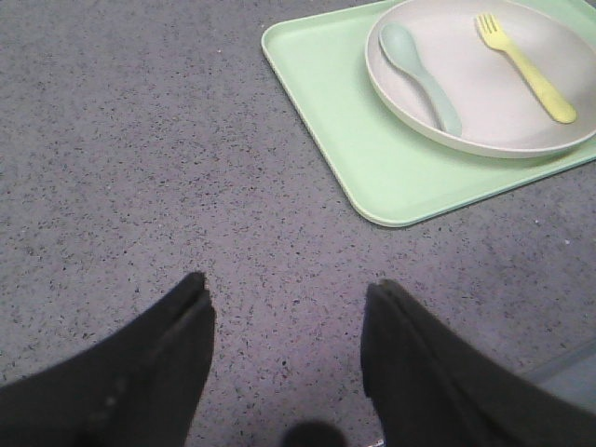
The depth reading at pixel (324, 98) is 430 mm.
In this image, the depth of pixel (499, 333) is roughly 303 mm.
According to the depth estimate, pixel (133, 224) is 343 mm from the camera.
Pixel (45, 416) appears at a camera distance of 60 mm.
